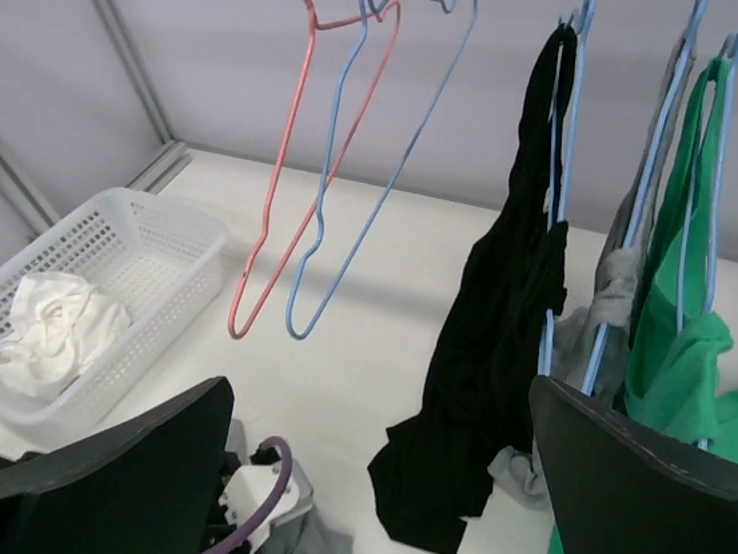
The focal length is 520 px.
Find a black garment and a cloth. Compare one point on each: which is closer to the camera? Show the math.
Black garment: pixel (430, 477), depth ≈ 55.5 cm
Cloth: pixel (66, 323), depth ≈ 70.0 cm
Depths: 55.5 < 70.0
Answer: black garment
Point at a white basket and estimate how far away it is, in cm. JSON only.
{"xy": [143, 246], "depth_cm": 84.1}
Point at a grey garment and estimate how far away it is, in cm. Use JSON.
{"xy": [318, 550], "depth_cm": 53.3}
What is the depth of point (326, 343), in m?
0.709
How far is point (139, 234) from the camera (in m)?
0.831
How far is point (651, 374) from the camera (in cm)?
36.5
